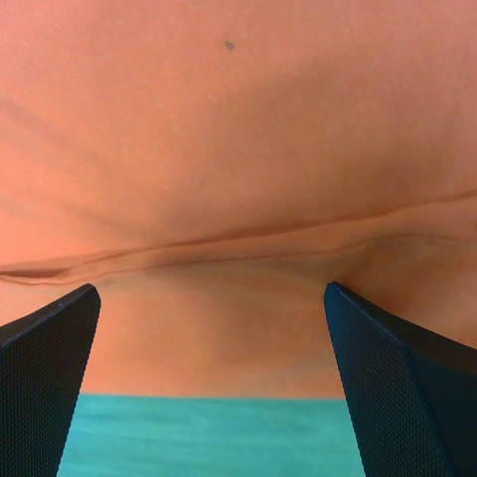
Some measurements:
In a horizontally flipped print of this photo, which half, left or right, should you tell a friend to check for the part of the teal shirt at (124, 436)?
right
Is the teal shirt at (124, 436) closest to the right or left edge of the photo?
left
